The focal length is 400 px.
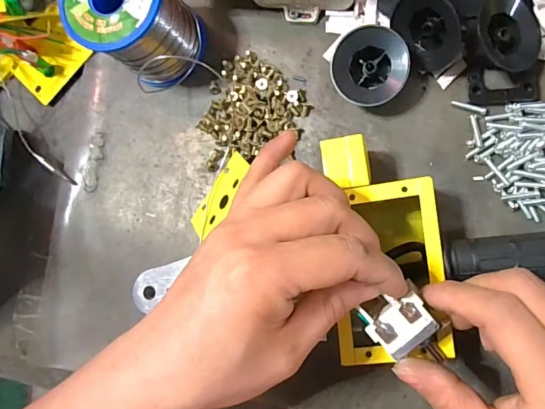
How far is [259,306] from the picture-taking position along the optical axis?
0.501 feet

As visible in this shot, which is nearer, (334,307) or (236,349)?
(236,349)

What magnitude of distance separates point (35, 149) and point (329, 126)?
22.3 cm

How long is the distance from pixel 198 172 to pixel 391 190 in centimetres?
14.2

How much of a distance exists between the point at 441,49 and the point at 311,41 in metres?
0.091

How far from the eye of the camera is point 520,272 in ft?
0.562

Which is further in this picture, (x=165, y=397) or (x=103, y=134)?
(x=103, y=134)

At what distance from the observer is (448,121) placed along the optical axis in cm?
25.3

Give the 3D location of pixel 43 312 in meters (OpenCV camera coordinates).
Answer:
(-0.160, 0.076, 0.312)

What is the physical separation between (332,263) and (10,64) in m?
0.320

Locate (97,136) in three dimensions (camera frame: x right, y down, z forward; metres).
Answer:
(-0.128, -0.051, 0.321)

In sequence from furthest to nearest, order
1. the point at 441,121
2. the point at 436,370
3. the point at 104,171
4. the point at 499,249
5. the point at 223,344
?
the point at 104,171 > the point at 441,121 > the point at 499,249 > the point at 436,370 > the point at 223,344

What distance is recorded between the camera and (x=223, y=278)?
0.512 feet

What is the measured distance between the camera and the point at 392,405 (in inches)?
9.71

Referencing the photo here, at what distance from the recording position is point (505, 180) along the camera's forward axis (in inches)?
9.28

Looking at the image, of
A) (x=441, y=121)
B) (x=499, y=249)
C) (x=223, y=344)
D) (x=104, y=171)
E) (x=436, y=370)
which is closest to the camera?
(x=223, y=344)

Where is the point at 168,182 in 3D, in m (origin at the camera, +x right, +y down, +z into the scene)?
(-0.072, -0.016, 0.301)

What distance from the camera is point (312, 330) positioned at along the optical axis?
173 mm

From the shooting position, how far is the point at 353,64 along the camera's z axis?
25.7 centimetres

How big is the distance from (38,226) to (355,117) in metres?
0.250

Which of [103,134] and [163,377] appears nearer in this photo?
[163,377]

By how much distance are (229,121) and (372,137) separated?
0.100 meters

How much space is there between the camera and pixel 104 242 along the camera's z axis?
308 millimetres
